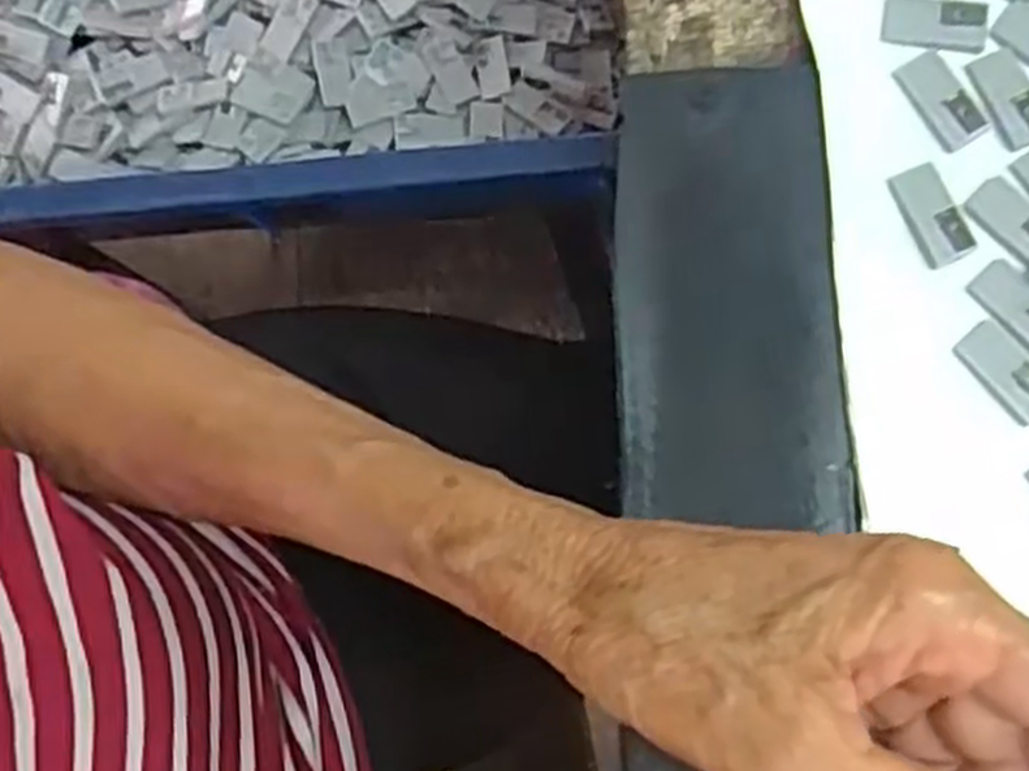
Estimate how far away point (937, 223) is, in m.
0.279
